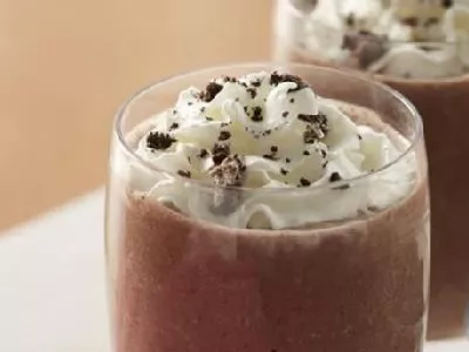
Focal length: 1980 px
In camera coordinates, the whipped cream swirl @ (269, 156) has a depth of 43.9 centimeters.
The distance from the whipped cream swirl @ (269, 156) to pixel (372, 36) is 8.7 centimeters.
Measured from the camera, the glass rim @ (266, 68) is 47.9 centimeters away.
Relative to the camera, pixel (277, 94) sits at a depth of 44.6 centimeters.
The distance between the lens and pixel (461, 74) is 51.8 centimeters.
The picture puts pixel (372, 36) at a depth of 51.6 centimeters.
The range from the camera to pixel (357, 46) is 51.7 centimeters.
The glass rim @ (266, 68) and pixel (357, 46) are 4.5 centimeters apart.
